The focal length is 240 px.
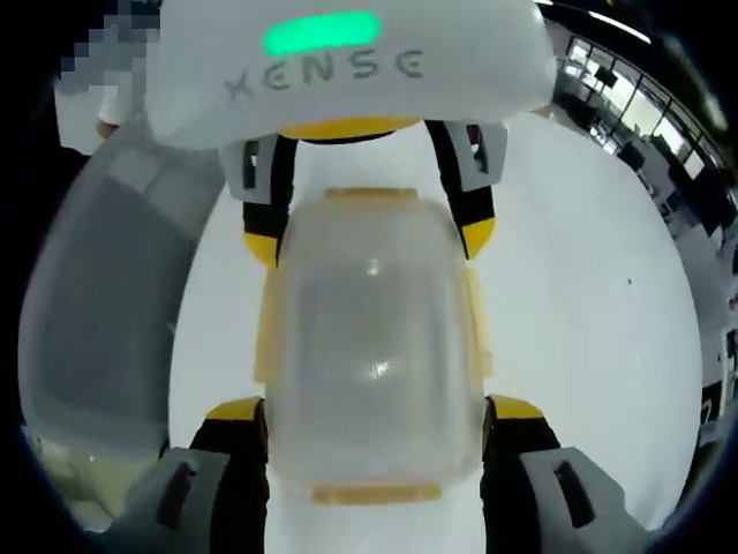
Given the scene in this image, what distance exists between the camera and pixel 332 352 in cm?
13.6

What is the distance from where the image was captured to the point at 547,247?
0.749 feet

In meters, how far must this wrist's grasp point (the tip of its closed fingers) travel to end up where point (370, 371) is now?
0.015

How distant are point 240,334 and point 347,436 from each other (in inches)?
4.96

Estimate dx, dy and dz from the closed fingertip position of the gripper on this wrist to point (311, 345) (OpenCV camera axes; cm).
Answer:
(-4.7, -1.9, 1.0)

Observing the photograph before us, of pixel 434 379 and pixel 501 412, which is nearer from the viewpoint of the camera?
pixel 501 412

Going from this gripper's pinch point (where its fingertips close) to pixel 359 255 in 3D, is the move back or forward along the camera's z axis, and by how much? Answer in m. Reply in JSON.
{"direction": "forward", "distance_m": 0.030}

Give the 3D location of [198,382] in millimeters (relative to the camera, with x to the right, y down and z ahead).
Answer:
(-154, 87, 163)

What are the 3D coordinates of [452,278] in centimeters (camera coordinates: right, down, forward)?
(5.4, -0.4, 15.8)

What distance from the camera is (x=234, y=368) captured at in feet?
0.560

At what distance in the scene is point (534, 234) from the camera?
235 mm

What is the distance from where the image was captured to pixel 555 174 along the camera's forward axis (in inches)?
11.64

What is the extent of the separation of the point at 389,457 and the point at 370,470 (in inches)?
0.52

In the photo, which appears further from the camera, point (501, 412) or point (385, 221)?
point (385, 221)

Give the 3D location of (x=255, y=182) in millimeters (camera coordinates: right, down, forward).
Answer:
(-58, -50, 103)

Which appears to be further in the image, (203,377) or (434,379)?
(203,377)

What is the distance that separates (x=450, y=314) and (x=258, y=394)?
15.5 centimetres

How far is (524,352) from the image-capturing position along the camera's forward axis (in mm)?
180

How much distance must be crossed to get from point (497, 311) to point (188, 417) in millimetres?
297

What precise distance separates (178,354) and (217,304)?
6.8cm

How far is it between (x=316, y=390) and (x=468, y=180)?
136 millimetres

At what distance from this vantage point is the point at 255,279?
0.204 meters

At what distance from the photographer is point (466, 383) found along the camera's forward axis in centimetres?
13.4

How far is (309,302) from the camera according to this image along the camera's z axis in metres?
0.147

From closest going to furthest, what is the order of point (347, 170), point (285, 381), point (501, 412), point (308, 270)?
1. point (501, 412)
2. point (285, 381)
3. point (308, 270)
4. point (347, 170)

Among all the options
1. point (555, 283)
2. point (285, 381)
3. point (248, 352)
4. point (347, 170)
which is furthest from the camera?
point (347, 170)

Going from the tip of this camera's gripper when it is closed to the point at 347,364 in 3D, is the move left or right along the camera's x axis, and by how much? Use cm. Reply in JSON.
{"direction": "left", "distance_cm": 2.6}
